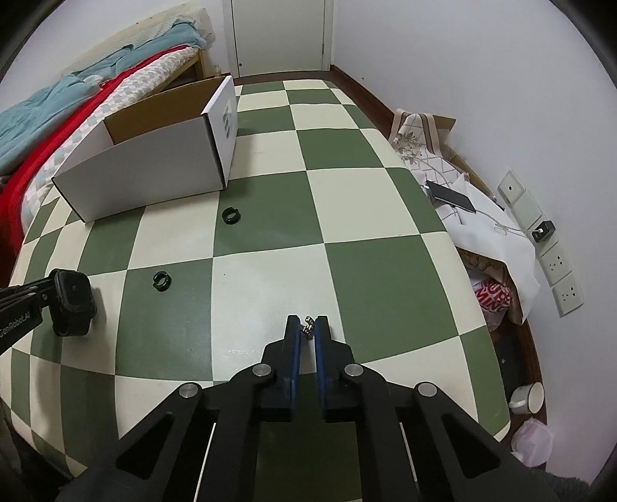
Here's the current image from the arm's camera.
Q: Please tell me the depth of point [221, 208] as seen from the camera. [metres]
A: About 0.172 m
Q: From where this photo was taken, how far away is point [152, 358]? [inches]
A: About 4.4 in
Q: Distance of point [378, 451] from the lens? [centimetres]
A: About 4.0 cm
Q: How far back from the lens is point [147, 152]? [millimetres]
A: About 133 mm
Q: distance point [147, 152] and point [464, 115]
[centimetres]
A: About 91.2 cm
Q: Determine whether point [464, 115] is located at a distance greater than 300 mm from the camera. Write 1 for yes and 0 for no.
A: 1
